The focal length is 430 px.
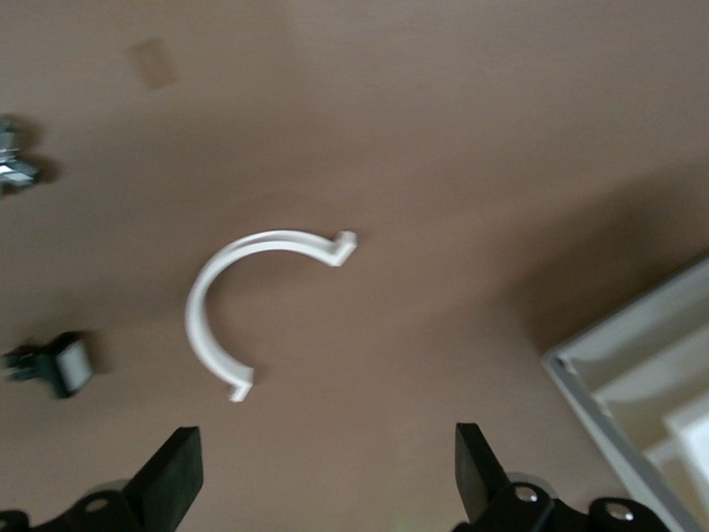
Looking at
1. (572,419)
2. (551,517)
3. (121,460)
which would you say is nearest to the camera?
(551,517)

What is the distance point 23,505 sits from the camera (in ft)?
1.501

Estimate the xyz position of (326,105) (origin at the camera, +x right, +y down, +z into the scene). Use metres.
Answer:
(-0.024, -0.126, 0.328)

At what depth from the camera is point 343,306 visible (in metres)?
0.409

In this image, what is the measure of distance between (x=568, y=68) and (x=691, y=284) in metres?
0.266

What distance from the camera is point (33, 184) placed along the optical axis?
1.047 ft

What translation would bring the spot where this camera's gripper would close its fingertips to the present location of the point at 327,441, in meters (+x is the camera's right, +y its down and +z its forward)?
(-0.024, 0.131, 0.320)

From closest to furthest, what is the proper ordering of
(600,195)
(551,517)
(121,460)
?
1. (551,517)
2. (600,195)
3. (121,460)

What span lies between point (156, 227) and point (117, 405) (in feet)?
0.644

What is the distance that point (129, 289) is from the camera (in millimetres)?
370

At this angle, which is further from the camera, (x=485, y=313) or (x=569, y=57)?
(x=485, y=313)

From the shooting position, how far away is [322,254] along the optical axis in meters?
0.361

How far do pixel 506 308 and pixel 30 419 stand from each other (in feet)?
1.582

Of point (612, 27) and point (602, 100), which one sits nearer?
point (612, 27)

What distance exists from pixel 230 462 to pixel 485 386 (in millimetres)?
298

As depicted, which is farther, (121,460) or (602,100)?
(121,460)

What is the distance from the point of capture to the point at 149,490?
0.114 metres

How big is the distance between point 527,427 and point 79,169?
0.537 metres

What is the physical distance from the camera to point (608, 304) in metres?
0.457

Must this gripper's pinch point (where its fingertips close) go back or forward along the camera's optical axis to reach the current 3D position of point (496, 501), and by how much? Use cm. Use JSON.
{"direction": "back", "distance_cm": 6.1}

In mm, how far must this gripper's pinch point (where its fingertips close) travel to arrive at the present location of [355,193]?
235

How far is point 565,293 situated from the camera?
1.448ft

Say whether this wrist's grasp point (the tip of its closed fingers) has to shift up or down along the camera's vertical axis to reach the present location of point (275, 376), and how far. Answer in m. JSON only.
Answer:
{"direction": "down", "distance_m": 0.044}

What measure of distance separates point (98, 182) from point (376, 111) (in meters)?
0.222

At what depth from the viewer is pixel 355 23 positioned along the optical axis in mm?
306

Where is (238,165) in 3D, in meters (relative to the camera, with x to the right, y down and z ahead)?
(-0.094, -0.083, 0.338)

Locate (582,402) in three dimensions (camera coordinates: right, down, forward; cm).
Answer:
(21.8, 12.9, 41.5)
